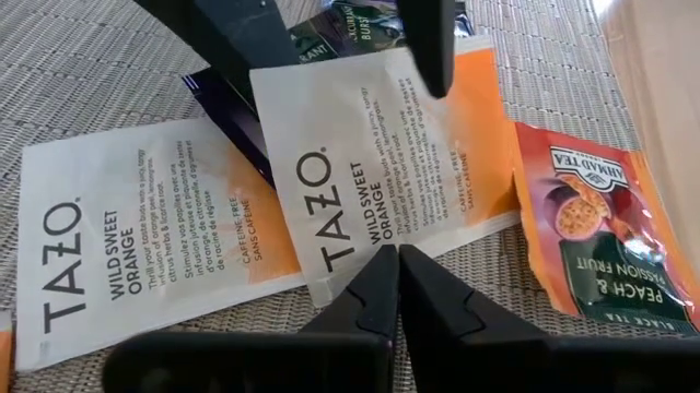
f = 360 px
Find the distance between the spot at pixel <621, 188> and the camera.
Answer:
~0.110 metres.
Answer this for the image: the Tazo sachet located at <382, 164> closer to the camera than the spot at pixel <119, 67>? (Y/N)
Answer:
Y.
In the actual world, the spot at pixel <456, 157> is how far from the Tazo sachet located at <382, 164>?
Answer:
~0.022 metres.
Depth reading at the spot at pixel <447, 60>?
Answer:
~0.091 metres.
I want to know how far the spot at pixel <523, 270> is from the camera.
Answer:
~0.098 metres.
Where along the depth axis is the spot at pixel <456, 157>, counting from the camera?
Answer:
~0.098 metres.
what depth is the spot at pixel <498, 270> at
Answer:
~0.097 metres.
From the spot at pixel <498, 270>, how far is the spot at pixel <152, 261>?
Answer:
~0.091 metres.
